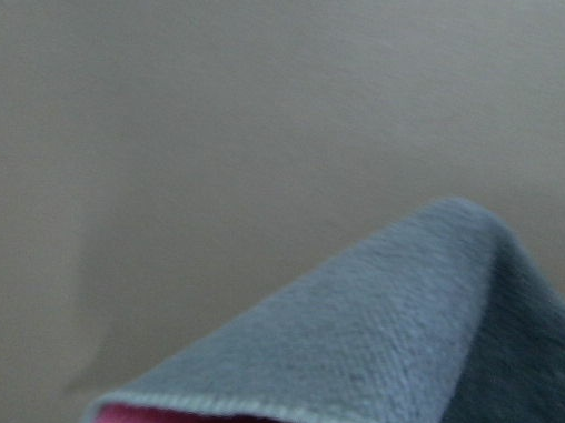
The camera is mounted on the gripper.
(1) Check whether the distance from the camera to pixel (188,182) is below 9 centimeters. (yes/no)
Solution: No
(2) Answer this for the image: pixel (256,368) closer to the camera than pixel (245,274)? (yes/no)
Solution: Yes
(3) Camera-to-pixel (472,142) range, in cm? Digits only.
Solution: 18.5
(4) the camera and pixel (462,68) more than 42 centimeters apart? (yes/no)
Solution: No
(5) How much distance separates the camera from pixel (219,153), in cm? Digits only.
Solution: 18.6
(6) depth of pixel (194,293)
Use cm. Digits only.
Solution: 18.6
